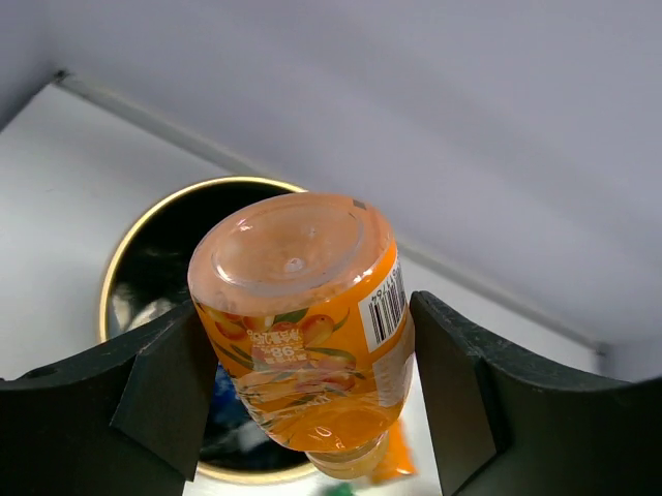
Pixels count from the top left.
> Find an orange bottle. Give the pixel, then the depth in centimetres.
<295, 310>, 10.1 cm
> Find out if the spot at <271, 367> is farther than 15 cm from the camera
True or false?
False.
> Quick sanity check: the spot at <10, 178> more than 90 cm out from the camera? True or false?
False.
